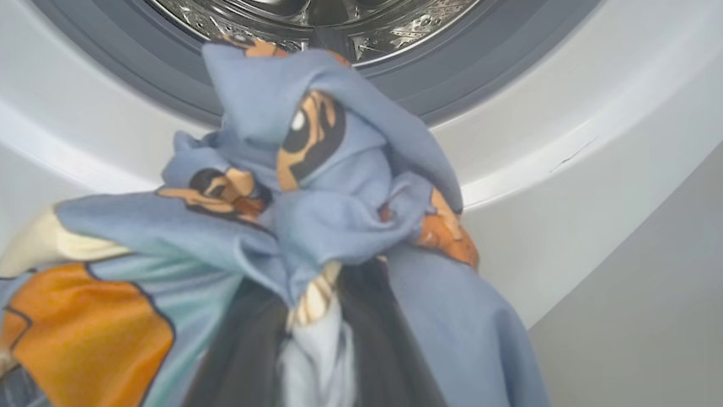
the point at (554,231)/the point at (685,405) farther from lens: point at (685,405)
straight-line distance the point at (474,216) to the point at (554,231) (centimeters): 8
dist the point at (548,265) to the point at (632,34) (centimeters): 23
